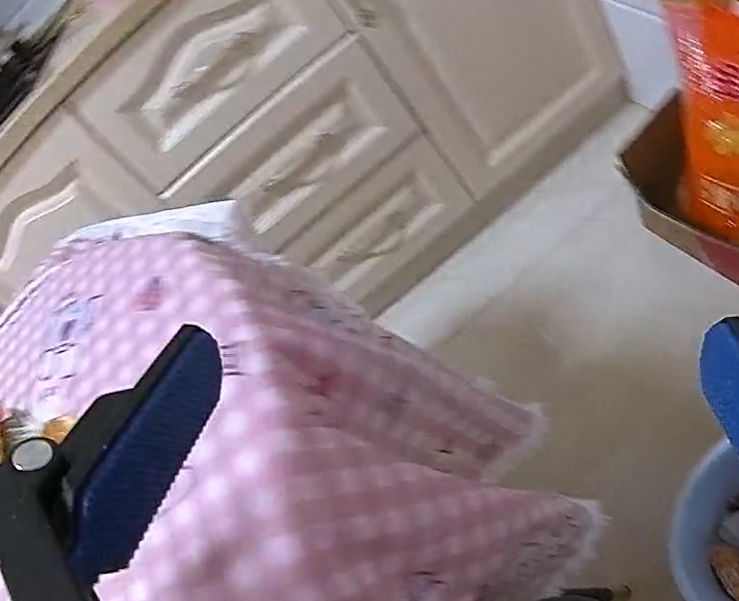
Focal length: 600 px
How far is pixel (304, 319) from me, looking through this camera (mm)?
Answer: approx. 365 millimeters
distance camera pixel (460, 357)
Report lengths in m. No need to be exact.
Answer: approx. 1.12 meters
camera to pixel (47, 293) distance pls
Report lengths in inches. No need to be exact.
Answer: approx. 21 inches
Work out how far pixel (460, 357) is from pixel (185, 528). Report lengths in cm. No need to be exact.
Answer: approx. 89 centimeters
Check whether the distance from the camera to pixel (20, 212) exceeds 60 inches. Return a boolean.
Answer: false
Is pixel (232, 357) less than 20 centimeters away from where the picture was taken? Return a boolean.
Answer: false
